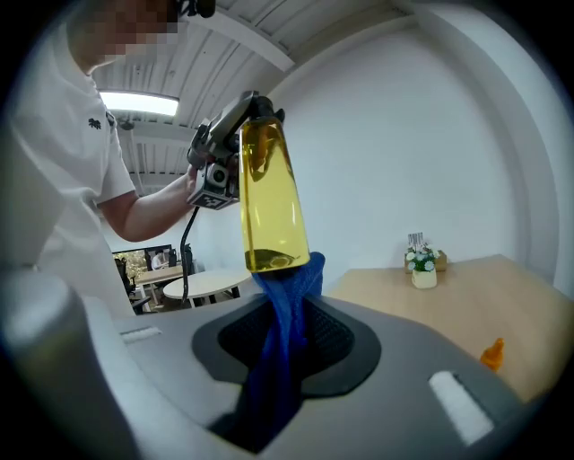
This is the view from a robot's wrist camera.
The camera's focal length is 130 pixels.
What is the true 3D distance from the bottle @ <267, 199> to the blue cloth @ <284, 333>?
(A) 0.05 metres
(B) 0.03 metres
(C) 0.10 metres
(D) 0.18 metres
(C)

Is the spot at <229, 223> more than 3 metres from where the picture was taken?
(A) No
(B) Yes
(A)

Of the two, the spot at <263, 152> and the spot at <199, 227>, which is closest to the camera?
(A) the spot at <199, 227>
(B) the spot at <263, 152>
(B)

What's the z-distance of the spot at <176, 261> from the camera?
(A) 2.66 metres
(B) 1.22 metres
(A)

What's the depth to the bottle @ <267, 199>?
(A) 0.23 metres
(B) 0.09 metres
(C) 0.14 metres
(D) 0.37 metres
(B)

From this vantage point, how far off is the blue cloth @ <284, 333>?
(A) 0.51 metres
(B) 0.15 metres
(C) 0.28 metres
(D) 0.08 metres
(D)

